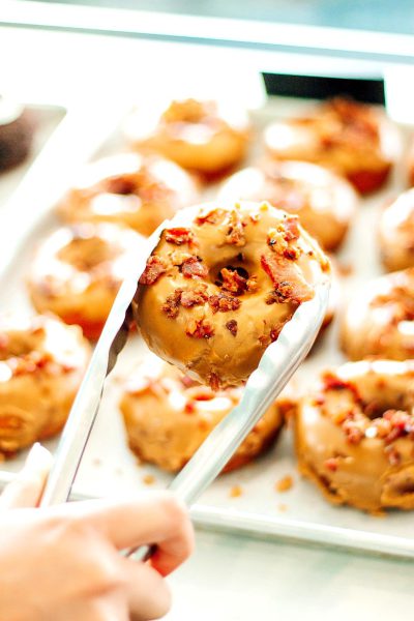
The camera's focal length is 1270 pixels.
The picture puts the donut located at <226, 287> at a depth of 58.0 cm.
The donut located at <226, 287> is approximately 8.8 cm in width.
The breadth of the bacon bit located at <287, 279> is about 1.4 cm.
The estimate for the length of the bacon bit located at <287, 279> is 2.9 cm.
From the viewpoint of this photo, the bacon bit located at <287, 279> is 56.1 cm away.
